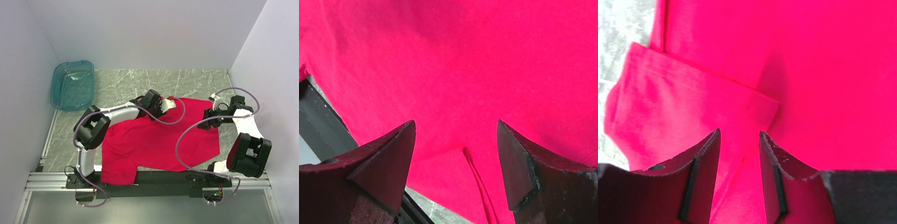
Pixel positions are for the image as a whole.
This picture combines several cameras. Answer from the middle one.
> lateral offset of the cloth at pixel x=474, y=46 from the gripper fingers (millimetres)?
Right 18 mm.
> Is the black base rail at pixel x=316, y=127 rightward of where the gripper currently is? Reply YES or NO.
NO.
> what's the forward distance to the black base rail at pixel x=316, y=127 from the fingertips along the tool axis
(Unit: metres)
0.133 m.
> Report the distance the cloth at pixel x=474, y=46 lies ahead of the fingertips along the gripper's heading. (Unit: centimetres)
11.7 cm.
